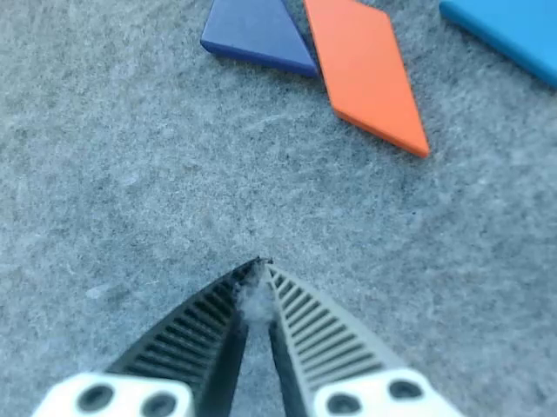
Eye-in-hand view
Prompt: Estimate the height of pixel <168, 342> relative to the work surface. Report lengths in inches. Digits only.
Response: 2.1

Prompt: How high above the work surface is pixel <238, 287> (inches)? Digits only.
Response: 1.0

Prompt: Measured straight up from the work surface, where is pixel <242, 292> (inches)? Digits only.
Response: 1.1

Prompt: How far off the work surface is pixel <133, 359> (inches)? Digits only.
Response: 2.4

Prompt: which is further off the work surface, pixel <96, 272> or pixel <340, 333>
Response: pixel <340, 333>

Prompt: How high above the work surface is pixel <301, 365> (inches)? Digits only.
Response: 2.0

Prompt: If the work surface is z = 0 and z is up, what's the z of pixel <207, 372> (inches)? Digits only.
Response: 2.3

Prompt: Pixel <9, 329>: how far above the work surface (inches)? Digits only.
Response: 0.0

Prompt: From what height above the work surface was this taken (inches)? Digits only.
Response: 5.3

